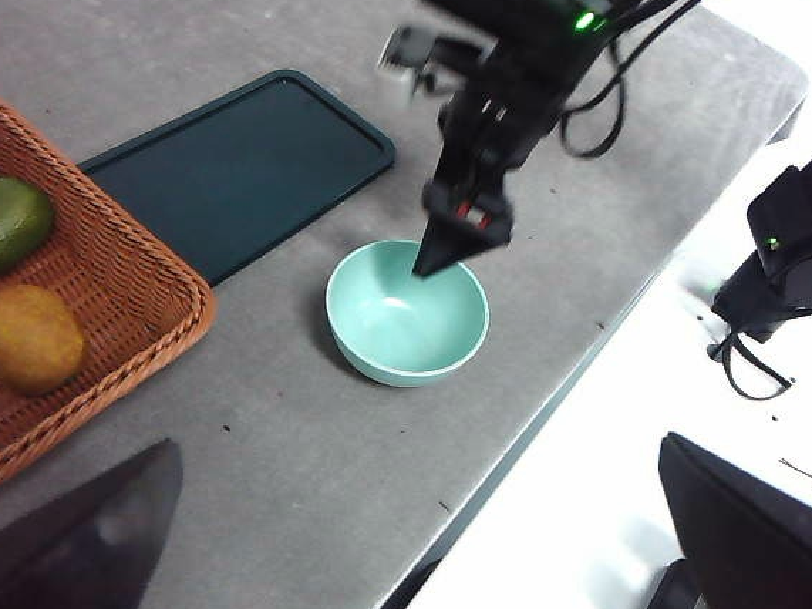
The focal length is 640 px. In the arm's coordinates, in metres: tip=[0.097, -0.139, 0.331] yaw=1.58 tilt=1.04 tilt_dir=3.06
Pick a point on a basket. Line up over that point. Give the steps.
Basket: at (115, 313)
Where the gripper would land: below the picture
Gap right in the picture ≈ -0.179 m
Gap up in the picture ≈ 0.229 m
Picture right, in the arm's axes = (cos(yaw), sin(yaw)) = (cos(1.58), sin(1.58)) = (-0.009, 1.000)
Picture up, in the arm's axes = (-sin(yaw), cos(yaw)) = (-1.000, -0.009)
Move = gap right × picture right + gap up × picture up = -0.179 × (-0.009, 1.000) + 0.229 × (-1.000, -0.009) = (-0.227, -0.181) m
New position = tip + move = (0.097, -0.139) + (-0.227, -0.181) = (-0.130, -0.320) m
Distance to move = √((-0.227)² + (-0.181)²) = 0.290 m
Lined up before moving (within 0.02 m)? 0.290 ≥ 0.02, so no
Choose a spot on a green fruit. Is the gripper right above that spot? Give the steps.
Green fruit: at (0, 224)
Where the gripper would land: below the picture
Gap right in the picture ≈ -0.250 m
Gap up in the picture ≈ 0.256 m
Picture right, in the arm's axes = (cos(yaw), sin(yaw)) = (cos(1.58), sin(1.58)) = (-0.009, 1.000)
Picture up, in the arm's axes = (-sin(yaw), cos(yaw)) = (-1.000, -0.009)
Move = gap right × picture right + gap up × picture up = -0.250 × (-0.009, 1.000) + 0.256 × (-1.000, -0.009) = (-0.254, -0.252) m
New position = tip + move = (0.097, -0.139) + (-0.254, -0.252) = (-0.157, -0.391) m
Distance to move = √((-0.254)² + (-0.252)²) = 0.358 m
Lined up (within 0.02 m)? 0.358 ≥ 0.02, so no
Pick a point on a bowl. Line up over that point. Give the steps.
Bowl: at (406, 313)
Where the gripper would land: below the picture
Gap right in the picture ≈ 0.031 m
Gap up in the picture ≈ 0.259 m
Picture right, in the arm's axes = (cos(yaw), sin(yaw)) = (cos(1.58), sin(1.58)) = (-0.009, 1.000)
Picture up, in the arm's axes = (-sin(yaw), cos(yaw)) = (-1.000, -0.009)
Move = gap right × picture right + gap up × picture up = 0.031 × (-0.009, 1.000) + 0.259 × (-1.000, -0.009) = (-0.259, 0.029) m
New position = tip + move = (0.097, -0.139) + (-0.259, 0.029) = (-0.162, -0.110) m
Distance to move = √((-0.259)² + 0.029²) = 0.261 m
Lined up before moving (within 0.02 m)? 0.261 ≥ 0.02, so no
